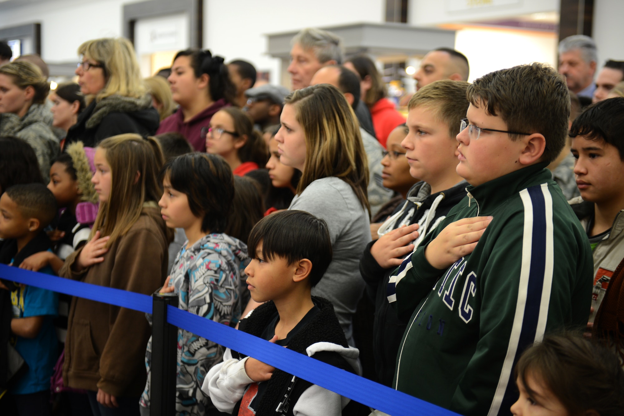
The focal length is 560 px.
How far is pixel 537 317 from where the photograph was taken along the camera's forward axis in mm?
1268

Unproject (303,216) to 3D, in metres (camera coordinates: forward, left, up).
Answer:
(1.96, 0.03, -0.03)

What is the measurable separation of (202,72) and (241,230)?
2.17 m

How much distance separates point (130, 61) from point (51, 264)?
175 cm

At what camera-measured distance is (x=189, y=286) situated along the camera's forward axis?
7.80ft

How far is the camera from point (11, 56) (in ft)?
18.6

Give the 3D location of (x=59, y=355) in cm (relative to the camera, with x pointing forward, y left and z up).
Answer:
(310, 140, -82)

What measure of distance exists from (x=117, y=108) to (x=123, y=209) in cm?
136

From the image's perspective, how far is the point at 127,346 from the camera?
255 centimetres

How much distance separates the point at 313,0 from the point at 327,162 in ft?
34.6

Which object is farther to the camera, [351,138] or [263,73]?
[263,73]

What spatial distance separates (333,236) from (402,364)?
0.78 meters

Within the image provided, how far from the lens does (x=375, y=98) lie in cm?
486

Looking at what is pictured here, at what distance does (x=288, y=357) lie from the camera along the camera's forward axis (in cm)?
172

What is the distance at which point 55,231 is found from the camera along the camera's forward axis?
10.8 ft

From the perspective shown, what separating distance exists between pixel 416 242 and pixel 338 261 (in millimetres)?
505

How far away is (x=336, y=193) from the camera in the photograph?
7.63ft

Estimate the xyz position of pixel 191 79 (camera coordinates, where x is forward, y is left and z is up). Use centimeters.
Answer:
(446, 96, 102)

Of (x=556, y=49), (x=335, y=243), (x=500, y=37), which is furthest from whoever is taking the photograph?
(x=500, y=37)

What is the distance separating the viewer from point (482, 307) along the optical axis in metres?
1.35

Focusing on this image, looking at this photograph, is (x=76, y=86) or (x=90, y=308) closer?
(x=90, y=308)

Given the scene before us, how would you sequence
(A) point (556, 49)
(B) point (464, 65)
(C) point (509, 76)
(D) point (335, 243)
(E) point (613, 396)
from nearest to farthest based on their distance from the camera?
(E) point (613, 396) < (C) point (509, 76) < (D) point (335, 243) < (B) point (464, 65) < (A) point (556, 49)

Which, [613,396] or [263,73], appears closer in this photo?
[613,396]
